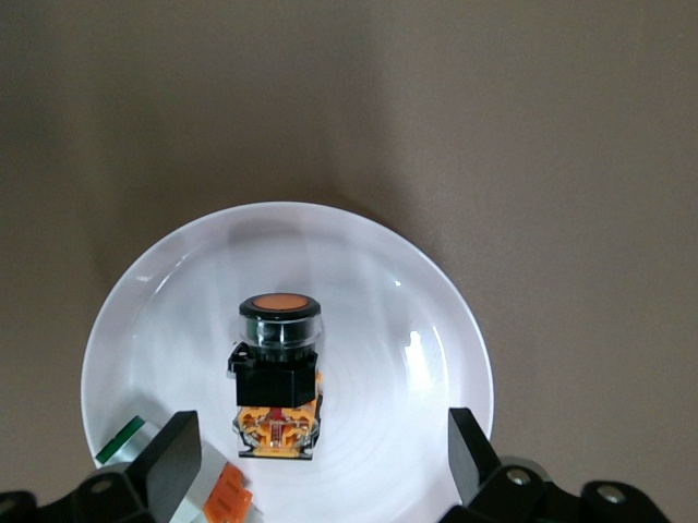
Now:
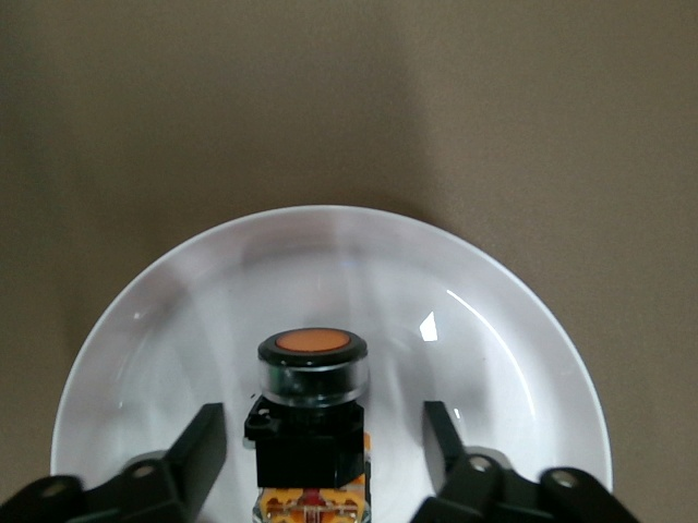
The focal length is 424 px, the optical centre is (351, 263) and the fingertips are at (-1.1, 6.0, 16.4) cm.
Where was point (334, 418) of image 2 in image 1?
[294, 358]
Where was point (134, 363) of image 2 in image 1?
[144, 313]
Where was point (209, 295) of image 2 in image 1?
[203, 265]
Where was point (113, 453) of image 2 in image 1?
[126, 383]
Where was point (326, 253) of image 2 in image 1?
[295, 236]
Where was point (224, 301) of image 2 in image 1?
[213, 269]
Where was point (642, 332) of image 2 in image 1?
[532, 306]
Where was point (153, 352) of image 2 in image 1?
[159, 305]
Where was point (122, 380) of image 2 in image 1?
[135, 326]
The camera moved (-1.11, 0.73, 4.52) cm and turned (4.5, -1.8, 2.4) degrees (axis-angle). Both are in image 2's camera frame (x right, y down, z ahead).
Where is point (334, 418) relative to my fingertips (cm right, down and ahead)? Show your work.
Same point in image 1: (294, 358)
Lens distortion: small
Corrected for the turn = (294, 358) rotated by (-4.5, 1.8, -2.4) degrees = (311, 395)
Disparity in x = 311 - 334 = -23 px
Pixels from centre = 311 - 351 = -40 px
Depth = (focal length * move right - pixels from centre * move ahead) / disparity = (424 * (-1.11) - (-40) * 4.52) / (-23) = (-470.64 - (-180.8)) / (-23) = -289.84 / (-23) = 12.6 cm
Right of the camera = (x - centre x) * depth / focal length = (334 - 351) * 12.6 / 424 = -0.5 cm
Down from the camera = (y - centre y) * depth / focal length = (418 - 263) * 12.6 / 424 = 4.6 cm
From the fingertips = (right, down, depth) - fingertips = (-0.5, 4.6, 12.6) - (-1.1, 6.0, 16.4) = (0.6, -1.4, -3.8) cm
Would the fingertips close on that exact spot? maybe
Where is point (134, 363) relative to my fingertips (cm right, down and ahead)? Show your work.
Same point in image 1: (144, 313)
Lens distortion: small
Corrected for the turn = (144, 313) rotated by (-4.5, 1.8, -2.4) degrees = (161, 355)
Disparity in x = 161 - 134 = 27 px
Pixels from centre = 161 - 351 = -190 px
Depth = (focal length * move right - pixels from centre * move ahead) / disparity = (424 * (-1.11) - (-190) * 4.52) / 27 = (-470.64 - (-858.8)) / 27 = 388.16 / 27 = 14.4 cm
Right of the camera = (x - centre x) * depth / focal length = (134 - 351) * 14.4 / 424 = -7.4 cm
Down from the camera = (y - centre y) * depth / focal length = (363 - 263) * 14.4 / 424 = 3.4 cm
From the fingertips = (right, down, depth) - fingertips = (-7.4, 3.4, 14.4) - (-1.1, 6.0, 16.4) = (-6.3, -2.6, -2.0) cm
Would the fingertips close on that exact spot? no
